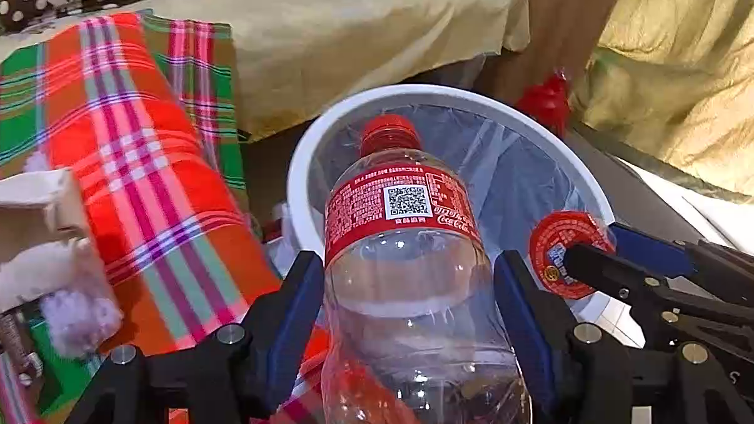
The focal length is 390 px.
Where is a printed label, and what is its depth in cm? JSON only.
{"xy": [389, 198], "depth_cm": 12.1}
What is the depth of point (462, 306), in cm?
10.3
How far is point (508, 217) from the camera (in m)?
0.38
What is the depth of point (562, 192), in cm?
32.2
